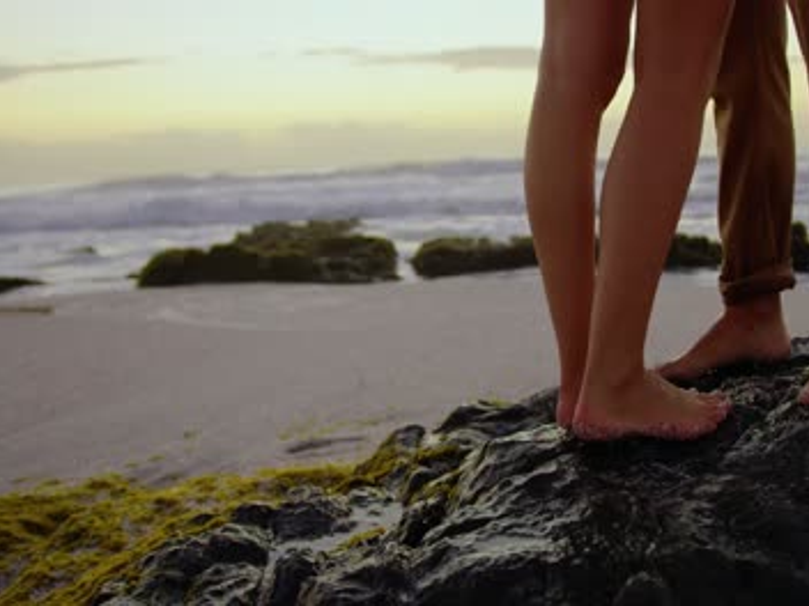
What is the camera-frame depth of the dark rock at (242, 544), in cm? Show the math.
Opposite edges: (208, 542), (272, 548)
True size parallel to the image plane ≈ 15.9 cm
Size in the image = √((272 − 208)² + (548 − 542)²) = 64 px
Focal length ≈ 1140 px
Distance = focal length × true size / size in the image = 1140 × 15.9 / 64 = 283.2 cm
